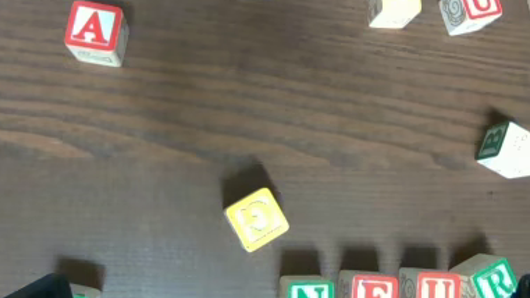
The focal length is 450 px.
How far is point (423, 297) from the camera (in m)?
0.292
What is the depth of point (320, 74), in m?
0.333
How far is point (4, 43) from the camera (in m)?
0.294
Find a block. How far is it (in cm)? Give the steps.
Position in the image: (255, 216)
Edges: (236, 232), (279, 207)
Size in pixels = √((279 - 236)² + (232 - 207)²) = 50 px
Physical size ≈ 3.1 cm
Depth = focal length × physical size / size in pixels = 450 × 3.1 / 50 = 27.9 cm
